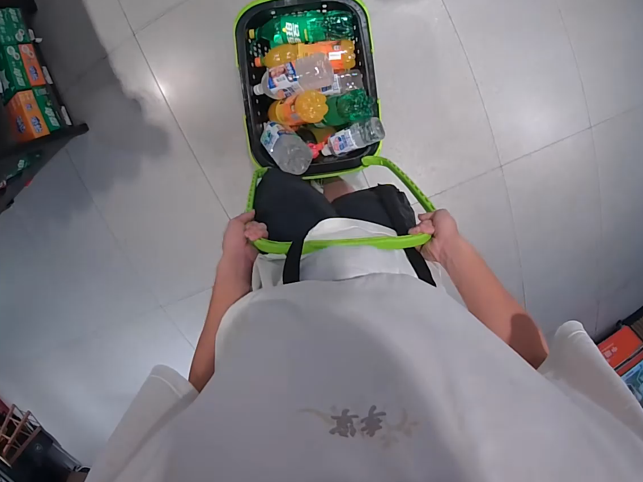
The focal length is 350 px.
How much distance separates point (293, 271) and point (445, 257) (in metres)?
0.240

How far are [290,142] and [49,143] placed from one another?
114.4 cm

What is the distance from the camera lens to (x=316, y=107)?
0.834 metres

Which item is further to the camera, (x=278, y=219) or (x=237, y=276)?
(x=278, y=219)

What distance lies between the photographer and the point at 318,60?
83.4cm

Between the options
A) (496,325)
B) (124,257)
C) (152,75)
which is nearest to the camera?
(496,325)

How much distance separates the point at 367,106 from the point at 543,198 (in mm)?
1116

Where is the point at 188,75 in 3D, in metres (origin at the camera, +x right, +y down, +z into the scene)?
(-0.532, -0.664, 1.221)

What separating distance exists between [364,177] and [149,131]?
934 mm

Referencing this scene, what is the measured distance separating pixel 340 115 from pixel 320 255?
1.770 ft

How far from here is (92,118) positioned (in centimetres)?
124.3

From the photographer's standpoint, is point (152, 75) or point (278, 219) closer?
point (278, 219)

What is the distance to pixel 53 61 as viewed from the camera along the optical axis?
1076 millimetres

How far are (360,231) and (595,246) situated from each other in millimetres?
1757

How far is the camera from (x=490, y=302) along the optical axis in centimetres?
44.1

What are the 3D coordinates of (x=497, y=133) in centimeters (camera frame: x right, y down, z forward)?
(75.8, -45.2, 131.4)

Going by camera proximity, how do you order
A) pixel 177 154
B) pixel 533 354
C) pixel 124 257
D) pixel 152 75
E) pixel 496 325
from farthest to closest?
pixel 124 257 > pixel 177 154 > pixel 152 75 > pixel 496 325 > pixel 533 354

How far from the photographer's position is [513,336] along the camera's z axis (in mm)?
385

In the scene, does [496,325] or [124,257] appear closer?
[496,325]

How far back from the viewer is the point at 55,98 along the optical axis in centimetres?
106.8

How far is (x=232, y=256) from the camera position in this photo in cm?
53.2

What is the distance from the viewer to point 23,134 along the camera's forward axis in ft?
2.984

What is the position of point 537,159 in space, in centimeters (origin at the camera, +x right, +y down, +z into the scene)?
(98.8, -36.3, 134.7)
